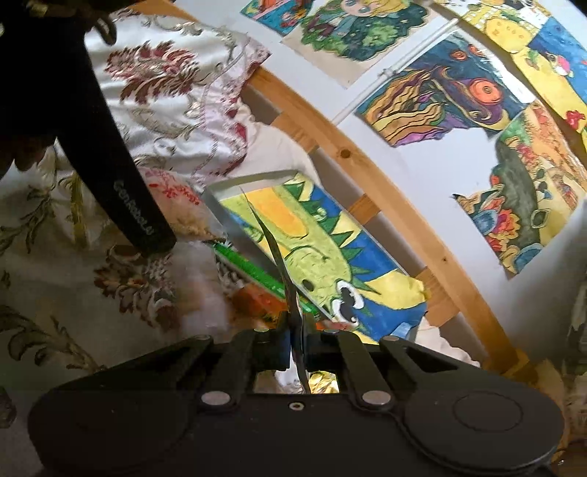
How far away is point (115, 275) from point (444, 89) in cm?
68.7

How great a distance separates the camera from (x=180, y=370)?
66mm

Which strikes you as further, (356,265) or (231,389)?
(356,265)

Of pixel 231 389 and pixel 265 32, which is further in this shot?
pixel 265 32

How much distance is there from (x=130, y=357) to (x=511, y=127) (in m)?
0.752

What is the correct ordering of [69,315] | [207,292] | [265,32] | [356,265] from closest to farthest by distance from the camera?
[69,315] → [207,292] → [356,265] → [265,32]

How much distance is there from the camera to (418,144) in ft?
1.727

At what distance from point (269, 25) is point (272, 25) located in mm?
11

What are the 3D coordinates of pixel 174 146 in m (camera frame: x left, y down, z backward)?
(0.165, -0.144, -0.323)

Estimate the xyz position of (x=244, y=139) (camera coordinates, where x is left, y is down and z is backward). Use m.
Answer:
(0.092, -0.201, -0.447)

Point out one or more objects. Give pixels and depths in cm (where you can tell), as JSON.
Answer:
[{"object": "box", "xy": [212, 194], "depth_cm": 33.7}, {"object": "silvery foil wrapper", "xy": [279, 264]}]

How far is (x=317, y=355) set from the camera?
9.4cm

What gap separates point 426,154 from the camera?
1.718 feet

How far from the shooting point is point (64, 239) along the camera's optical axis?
15.9cm

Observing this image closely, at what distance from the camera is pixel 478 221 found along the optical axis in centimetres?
50.0

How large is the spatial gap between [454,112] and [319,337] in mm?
618

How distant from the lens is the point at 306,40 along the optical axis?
57.0 centimetres

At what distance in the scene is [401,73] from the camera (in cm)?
50.5
